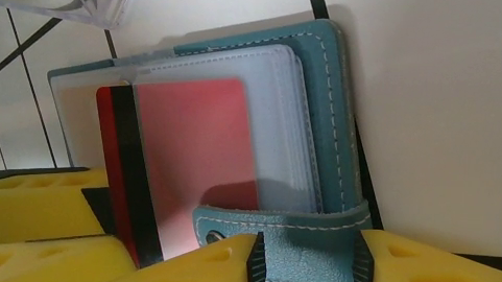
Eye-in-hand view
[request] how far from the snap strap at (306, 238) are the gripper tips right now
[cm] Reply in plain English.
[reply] Roughly 0.4 cm.
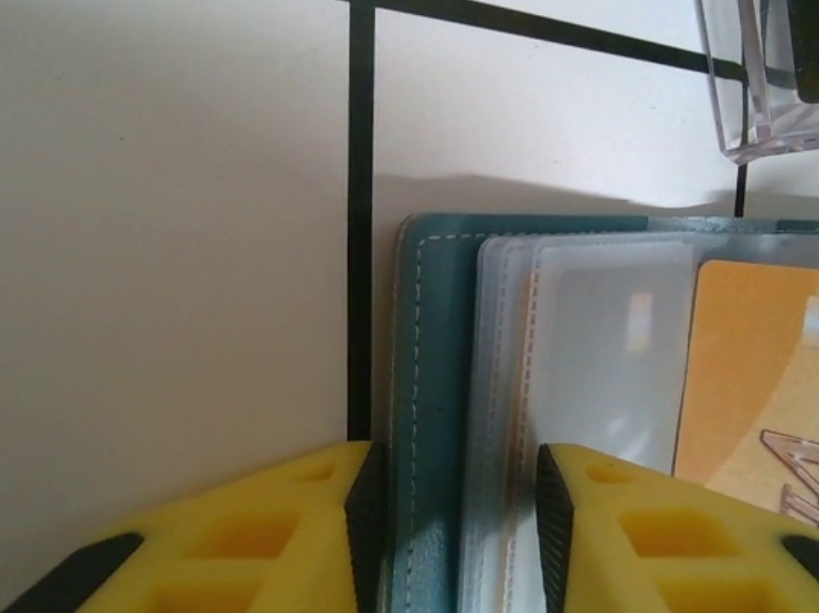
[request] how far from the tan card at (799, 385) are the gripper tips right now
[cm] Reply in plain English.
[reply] Roughly 7.3 cm.
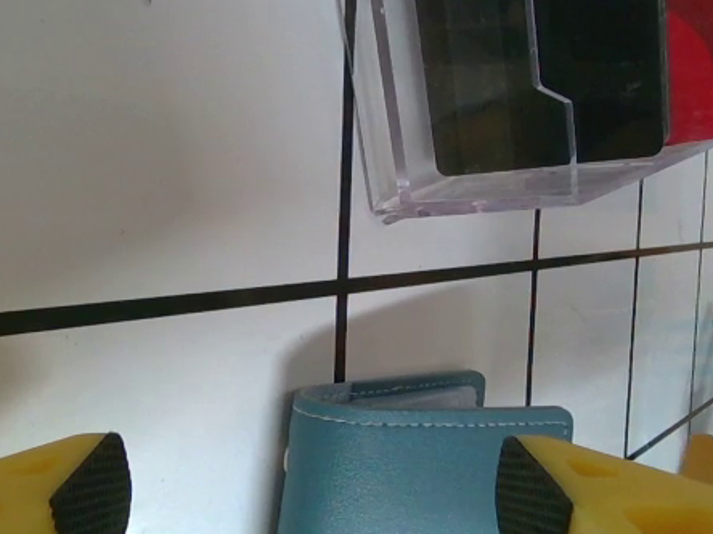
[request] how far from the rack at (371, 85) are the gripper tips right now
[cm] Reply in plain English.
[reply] Roughly 10.0 cm.
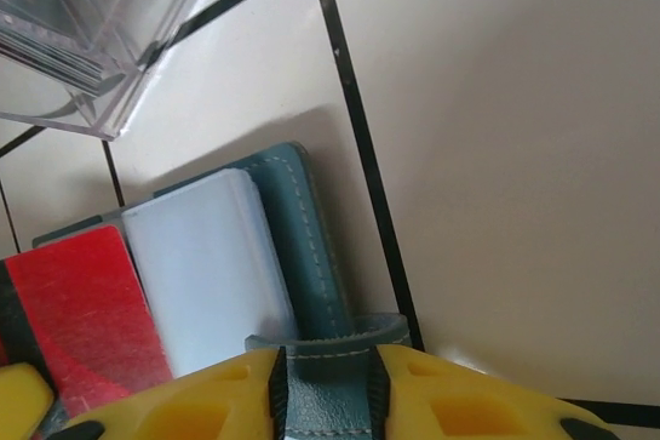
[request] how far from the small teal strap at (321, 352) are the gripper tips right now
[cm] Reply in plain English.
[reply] Roughly 0.5 cm.
